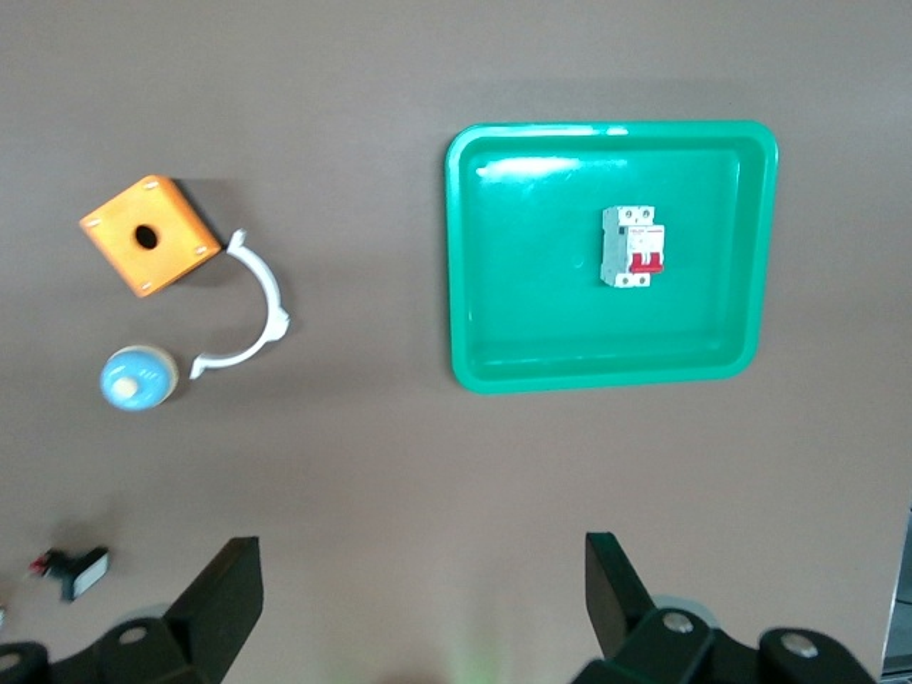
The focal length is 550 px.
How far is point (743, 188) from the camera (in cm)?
56.7
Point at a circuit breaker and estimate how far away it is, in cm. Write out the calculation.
Pixel: (634, 241)
Endpoints: (632, 287), (634, 206)
Size in pixels = √((634 - 632)² + (287 - 206)²) = 81 px
True size ≈ 7.8 cm
Distance = focal length · true size / size in pixels = 550 · 7.8 / 81 = 53.0 cm
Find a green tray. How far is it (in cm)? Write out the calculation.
Pixel: (536, 321)
Endpoints: (449, 259), (766, 254)
Size in pixels = √((766 - 449)² + (259 - 254)²) = 317 px
True size ≈ 32.8 cm
Distance = focal length · true size / size in pixels = 550 · 32.8 / 317 = 56.9 cm
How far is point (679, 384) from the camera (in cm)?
62.3
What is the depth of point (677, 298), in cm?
59.7
